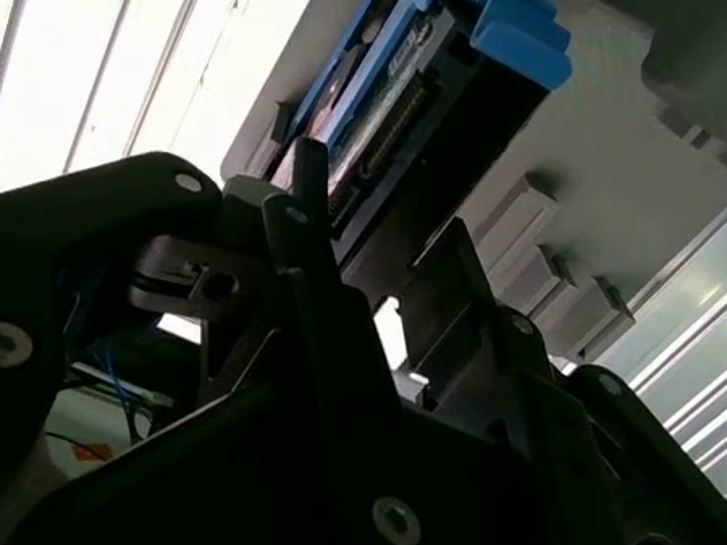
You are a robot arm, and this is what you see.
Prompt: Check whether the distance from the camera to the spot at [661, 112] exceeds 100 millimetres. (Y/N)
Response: Y.

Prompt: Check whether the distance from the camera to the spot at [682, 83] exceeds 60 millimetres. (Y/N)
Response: Y.

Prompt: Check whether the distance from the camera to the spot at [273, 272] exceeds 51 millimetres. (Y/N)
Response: Y.

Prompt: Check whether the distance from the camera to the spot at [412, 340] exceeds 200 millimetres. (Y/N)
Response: N.

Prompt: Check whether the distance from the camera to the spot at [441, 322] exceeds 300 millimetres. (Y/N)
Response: N.

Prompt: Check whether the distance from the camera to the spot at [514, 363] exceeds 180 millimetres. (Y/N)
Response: N.

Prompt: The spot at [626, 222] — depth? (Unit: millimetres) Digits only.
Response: 302

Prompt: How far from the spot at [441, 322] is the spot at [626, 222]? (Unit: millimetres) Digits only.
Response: 199

